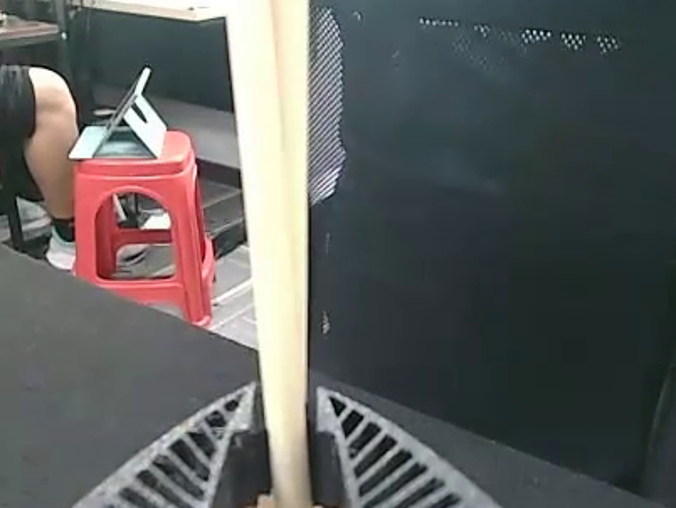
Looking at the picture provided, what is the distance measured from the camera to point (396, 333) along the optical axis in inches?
25.56

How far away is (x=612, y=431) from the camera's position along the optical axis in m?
0.601

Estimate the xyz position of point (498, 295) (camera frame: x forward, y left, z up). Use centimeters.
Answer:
(59.5, -12.5, -3.2)

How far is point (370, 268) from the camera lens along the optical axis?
2.075 ft

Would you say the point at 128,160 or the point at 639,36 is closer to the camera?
the point at 639,36

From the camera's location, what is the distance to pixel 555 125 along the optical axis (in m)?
0.520

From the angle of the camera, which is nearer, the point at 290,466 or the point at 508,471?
the point at 290,466

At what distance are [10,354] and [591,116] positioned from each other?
38.4 cm

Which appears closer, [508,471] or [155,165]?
[508,471]

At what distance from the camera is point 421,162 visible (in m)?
0.571

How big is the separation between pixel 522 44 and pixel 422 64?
70 mm

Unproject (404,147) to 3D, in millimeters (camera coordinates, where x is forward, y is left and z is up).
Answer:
(572, -50, 80)

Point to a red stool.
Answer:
(142, 204)

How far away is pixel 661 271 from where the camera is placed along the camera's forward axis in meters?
0.537

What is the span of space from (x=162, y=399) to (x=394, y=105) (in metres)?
0.285

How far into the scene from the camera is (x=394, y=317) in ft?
2.109

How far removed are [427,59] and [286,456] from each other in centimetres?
45.0

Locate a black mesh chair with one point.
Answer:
(564, 187)

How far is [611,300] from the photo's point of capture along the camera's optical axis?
1.832ft
